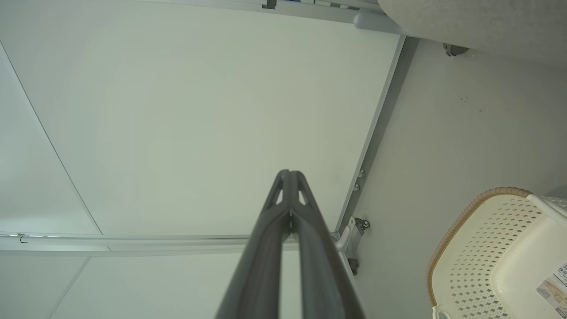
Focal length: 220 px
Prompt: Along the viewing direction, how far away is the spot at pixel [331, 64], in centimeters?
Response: 69.0 cm from the camera.

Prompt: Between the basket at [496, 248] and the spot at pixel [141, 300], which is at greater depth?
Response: Farther: the spot at pixel [141, 300]

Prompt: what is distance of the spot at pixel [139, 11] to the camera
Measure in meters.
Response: The spot at pixel [139, 11] sits about 0.572 m away.

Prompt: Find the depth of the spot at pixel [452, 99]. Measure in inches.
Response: About 22.0 in.

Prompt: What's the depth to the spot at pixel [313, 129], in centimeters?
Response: About 81.0 cm.

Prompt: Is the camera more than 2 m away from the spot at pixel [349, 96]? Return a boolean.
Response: false

